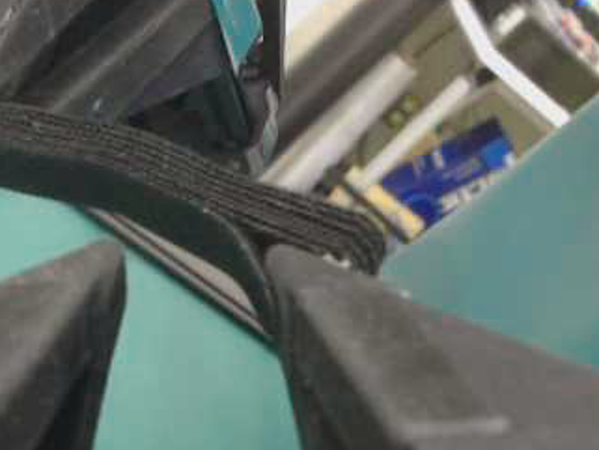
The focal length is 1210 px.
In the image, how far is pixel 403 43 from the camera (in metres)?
2.875

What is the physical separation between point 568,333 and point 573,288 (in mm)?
35

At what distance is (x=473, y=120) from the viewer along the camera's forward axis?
279.3cm

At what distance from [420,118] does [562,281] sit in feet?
5.685

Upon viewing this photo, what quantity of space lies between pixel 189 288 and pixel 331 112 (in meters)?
2.051

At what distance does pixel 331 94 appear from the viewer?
8.991ft

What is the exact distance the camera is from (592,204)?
79.9cm

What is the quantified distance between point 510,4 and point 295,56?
0.495m

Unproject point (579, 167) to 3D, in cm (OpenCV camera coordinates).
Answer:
(19.0, -3.9, 83.7)

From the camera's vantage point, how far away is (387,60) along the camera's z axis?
9.073ft

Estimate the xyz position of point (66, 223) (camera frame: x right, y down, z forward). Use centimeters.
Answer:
(-14.1, -0.1, 72.8)

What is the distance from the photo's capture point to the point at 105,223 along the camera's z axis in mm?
760

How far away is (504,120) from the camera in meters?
2.755

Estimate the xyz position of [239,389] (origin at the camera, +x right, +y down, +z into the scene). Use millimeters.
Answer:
(-36, 99, 732)

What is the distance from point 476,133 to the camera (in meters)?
2.783

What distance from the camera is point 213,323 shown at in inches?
30.31

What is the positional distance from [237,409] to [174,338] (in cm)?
5.7
